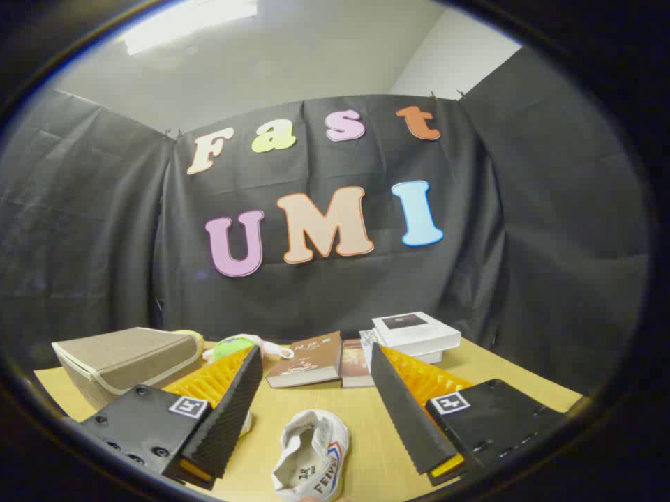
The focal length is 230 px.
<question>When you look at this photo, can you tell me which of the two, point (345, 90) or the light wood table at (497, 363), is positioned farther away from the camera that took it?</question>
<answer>Point (345, 90).</answer>
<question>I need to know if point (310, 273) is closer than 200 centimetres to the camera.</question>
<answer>Yep.</answer>
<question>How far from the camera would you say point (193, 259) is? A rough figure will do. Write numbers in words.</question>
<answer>Ninety-nine centimetres.</answer>
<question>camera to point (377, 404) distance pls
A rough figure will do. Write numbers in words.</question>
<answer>Thirty-four centimetres.</answer>
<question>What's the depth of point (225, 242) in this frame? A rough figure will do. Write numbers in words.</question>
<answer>One hundred one centimetres.</answer>
